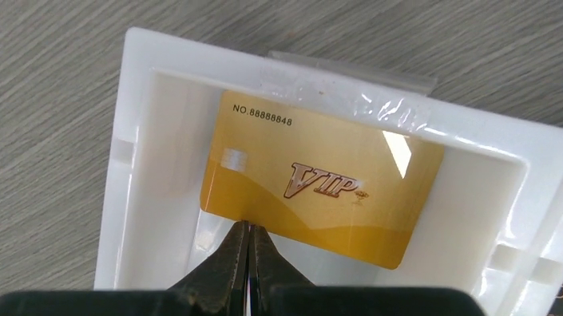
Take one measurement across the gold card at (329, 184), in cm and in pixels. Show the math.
Actual span ≈ 9.1 cm
Edge pixels: (210, 153), (422, 208)
Span in the image = √((422 - 210)² + (208 - 153)²) = 219 px
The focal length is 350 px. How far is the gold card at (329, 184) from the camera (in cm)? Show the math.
Depth = focal length · actual span / span in the image = 350 · 9.1 / 219 = 14.5 cm
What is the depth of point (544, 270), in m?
0.091
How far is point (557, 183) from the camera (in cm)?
8.6
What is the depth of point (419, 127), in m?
0.090
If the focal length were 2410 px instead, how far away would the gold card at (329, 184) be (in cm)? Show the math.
Depth = focal length · actual span / span in the image = 2410 · 9.1 / 219 = 100.1 cm
